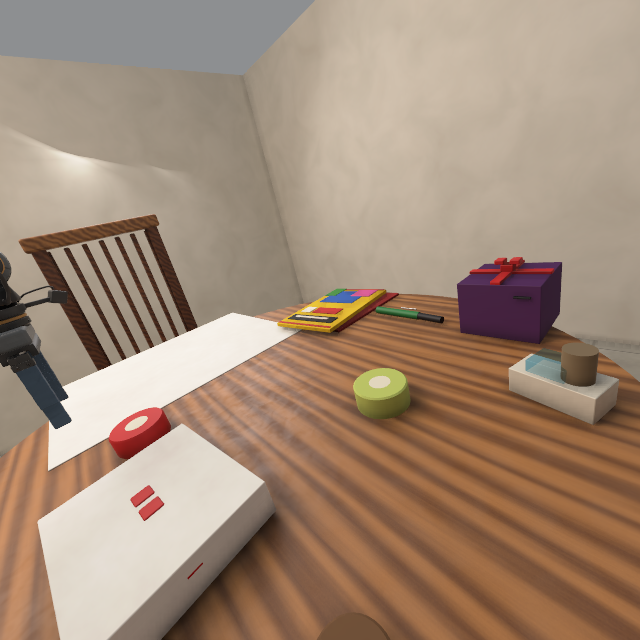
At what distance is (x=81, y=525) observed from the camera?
0.436 metres

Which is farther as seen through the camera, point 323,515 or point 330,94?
point 330,94

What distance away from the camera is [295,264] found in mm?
3834

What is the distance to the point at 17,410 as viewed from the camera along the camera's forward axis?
2.308 metres

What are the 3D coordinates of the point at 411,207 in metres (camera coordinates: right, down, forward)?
(0.733, -0.901, 2.407)

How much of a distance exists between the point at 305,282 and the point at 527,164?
2533mm

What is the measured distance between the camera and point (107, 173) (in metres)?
2.506

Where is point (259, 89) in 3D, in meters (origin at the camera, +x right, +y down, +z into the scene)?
(-0.618, -2.355, 3.071)

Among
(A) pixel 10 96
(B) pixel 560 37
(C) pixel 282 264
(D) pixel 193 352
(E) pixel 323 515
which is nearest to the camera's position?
(E) pixel 323 515

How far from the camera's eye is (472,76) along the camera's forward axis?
5.901ft

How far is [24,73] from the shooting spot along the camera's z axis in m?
2.134

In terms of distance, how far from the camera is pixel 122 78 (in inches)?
98.45

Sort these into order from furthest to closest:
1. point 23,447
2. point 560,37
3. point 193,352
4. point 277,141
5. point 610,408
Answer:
1. point 277,141
2. point 560,37
3. point 193,352
4. point 23,447
5. point 610,408

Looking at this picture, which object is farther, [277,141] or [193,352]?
[277,141]

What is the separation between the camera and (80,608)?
330mm

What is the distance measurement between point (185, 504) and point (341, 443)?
0.860ft

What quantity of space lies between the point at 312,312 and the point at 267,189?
283.0 centimetres

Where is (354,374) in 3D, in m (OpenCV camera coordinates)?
(0.086, 0.136, 0.749)

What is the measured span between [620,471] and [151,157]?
3.422 meters

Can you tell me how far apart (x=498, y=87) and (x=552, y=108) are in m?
0.324

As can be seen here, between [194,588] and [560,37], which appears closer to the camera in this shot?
[194,588]

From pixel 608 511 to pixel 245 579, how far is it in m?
0.442

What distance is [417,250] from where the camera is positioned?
99.26 inches
